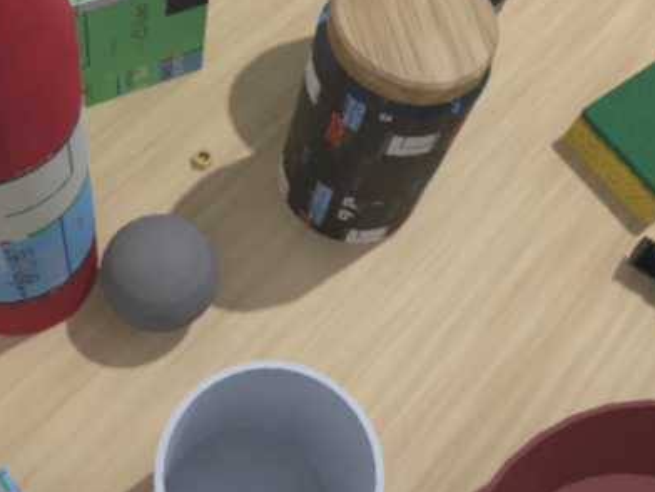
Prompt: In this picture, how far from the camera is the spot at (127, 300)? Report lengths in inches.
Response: 16.2 in

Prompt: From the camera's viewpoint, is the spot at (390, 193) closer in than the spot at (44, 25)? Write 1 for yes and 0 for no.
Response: 0

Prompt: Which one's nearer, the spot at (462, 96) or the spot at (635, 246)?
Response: the spot at (462, 96)

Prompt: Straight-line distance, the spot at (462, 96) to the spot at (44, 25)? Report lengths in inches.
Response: 7.1 in

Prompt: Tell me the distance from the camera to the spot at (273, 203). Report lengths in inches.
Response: 19.5 in

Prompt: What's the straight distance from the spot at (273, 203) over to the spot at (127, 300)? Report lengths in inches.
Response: 4.5 in

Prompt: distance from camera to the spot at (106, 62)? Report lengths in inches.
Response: 18.6 in

